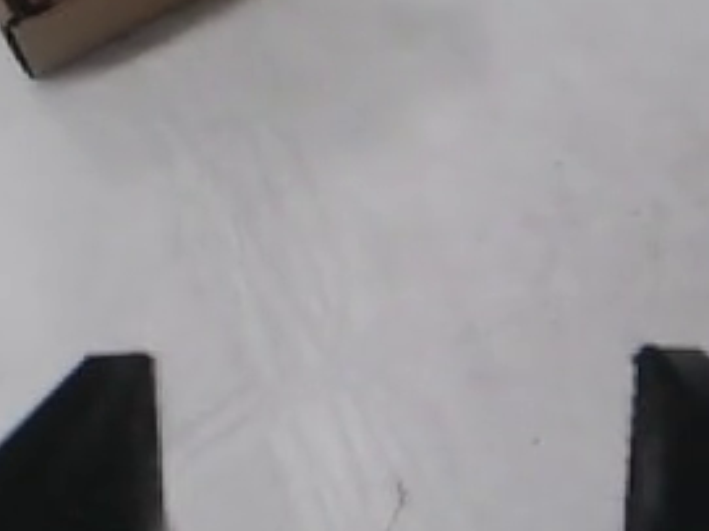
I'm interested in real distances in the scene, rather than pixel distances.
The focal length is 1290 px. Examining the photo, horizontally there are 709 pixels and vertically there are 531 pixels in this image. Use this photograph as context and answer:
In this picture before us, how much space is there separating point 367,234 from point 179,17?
97 mm

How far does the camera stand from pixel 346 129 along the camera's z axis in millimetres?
425

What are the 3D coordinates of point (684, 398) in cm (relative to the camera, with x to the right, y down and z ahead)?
(2.6, 1.0, 10.5)

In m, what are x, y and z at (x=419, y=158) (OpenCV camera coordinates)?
(0.022, -0.035, 0.426)

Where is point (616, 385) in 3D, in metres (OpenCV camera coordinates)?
(0.083, 0.038, 0.418)

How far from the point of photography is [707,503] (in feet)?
0.32

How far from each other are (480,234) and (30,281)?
143 mm

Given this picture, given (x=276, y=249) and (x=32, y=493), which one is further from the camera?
(x=276, y=249)

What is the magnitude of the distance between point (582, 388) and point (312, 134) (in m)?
0.12

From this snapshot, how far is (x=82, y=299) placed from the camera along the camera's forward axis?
1.344 feet

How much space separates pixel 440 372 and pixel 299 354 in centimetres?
4.5

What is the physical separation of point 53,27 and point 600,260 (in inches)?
7.43

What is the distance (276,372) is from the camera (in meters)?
0.41

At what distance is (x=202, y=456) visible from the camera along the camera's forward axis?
0.41m

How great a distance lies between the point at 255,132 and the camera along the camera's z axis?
0.42 meters

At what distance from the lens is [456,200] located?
16.71 inches

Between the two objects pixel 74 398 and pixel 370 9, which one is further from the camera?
pixel 370 9

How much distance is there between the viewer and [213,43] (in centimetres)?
42.7

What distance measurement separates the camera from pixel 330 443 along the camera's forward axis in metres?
0.41

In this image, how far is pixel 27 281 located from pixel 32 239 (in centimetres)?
1.3

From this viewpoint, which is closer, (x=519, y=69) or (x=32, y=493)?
(x=32, y=493)
